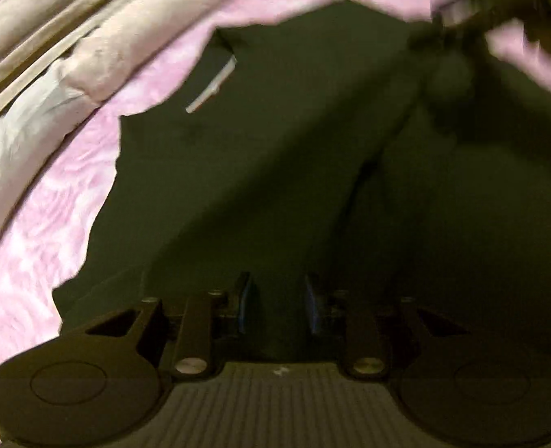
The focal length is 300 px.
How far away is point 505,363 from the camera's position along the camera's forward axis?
5.2cm

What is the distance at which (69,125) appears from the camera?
0.287 m

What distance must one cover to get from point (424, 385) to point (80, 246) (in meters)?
0.273

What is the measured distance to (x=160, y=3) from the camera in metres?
0.314

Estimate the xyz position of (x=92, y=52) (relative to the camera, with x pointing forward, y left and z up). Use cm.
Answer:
(27.9, 22.8, 20.8)

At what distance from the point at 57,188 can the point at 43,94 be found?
0.116 metres

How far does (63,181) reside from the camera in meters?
0.270

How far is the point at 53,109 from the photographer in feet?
0.866

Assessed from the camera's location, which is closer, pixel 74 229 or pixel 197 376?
pixel 197 376

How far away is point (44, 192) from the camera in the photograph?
27.1cm

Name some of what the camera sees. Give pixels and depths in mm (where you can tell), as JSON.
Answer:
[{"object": "label strip", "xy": [211, 86]}, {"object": "pink bedspread", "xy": [35, 270], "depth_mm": 227}]

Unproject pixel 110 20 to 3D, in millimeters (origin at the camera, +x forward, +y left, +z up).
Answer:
(291, 222, 267)

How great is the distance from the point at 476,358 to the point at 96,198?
294 millimetres

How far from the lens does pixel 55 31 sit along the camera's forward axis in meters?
0.263

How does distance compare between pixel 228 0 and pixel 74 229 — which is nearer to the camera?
pixel 74 229

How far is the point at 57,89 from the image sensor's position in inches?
10.26

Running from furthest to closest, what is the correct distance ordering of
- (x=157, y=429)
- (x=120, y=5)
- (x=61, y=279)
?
(x=120, y=5)
(x=61, y=279)
(x=157, y=429)

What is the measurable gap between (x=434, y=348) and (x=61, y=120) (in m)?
0.392
